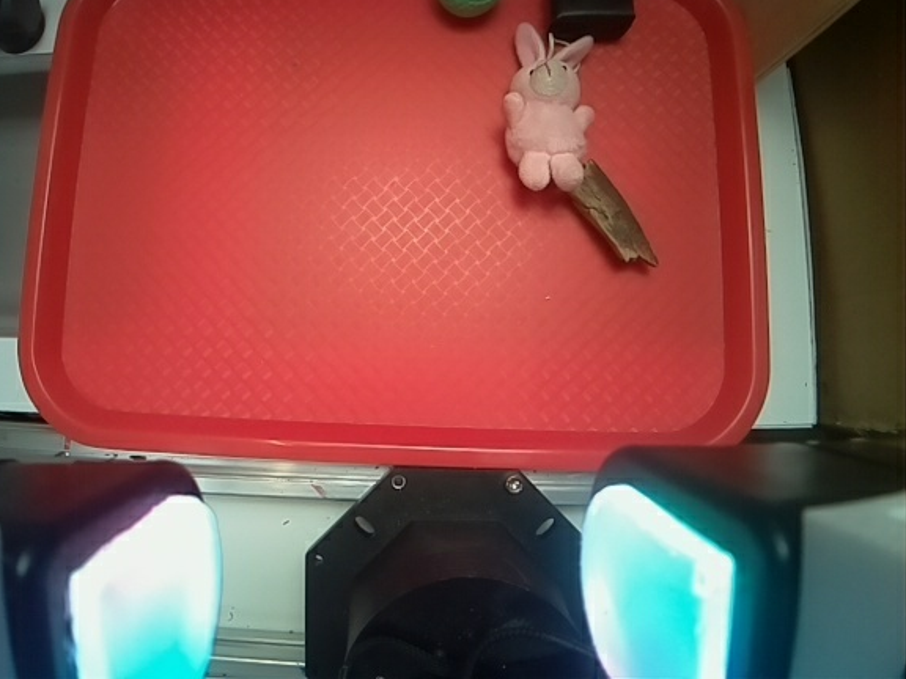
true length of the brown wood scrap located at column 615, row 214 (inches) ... 2.2
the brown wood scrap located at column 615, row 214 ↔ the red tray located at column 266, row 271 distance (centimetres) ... 19.2
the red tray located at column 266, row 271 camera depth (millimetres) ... 293
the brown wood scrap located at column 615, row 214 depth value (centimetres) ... 27.1
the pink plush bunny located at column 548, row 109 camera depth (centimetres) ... 26.3
